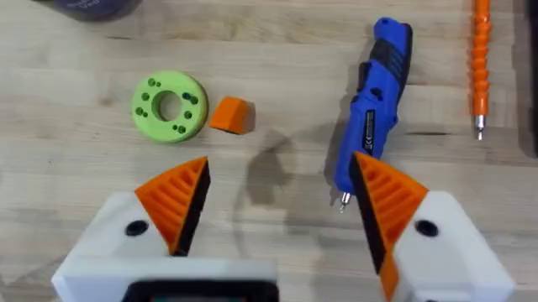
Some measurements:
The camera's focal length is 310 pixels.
Q1. How wide does the green disc measure?
A1. About 9.1 cm

Q2. Depth reading at the green disc?
A2. About 37.2 cm

Q3. How far does the blue screwdriver lie from the point of view of this shot?
A3. About 33.9 cm

Q4. Using depth, how far is the blue screwdriver at pixel (383,72) from the green disc at pixel (165,82)?
A4. About 25.5 cm

